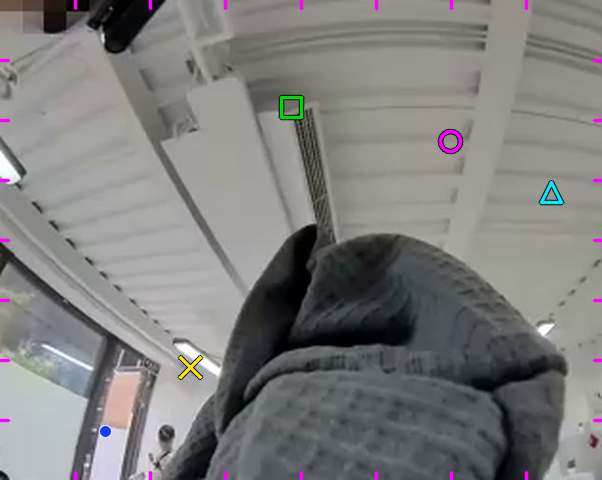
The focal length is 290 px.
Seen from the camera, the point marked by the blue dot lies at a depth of 2.73 m.
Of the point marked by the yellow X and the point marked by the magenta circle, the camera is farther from the point marked by the yellow X.
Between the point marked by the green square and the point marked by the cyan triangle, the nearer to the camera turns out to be the point marked by the green square.
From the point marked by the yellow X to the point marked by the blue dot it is 1.55 m.
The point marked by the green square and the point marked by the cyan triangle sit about 1.88 m from each other.
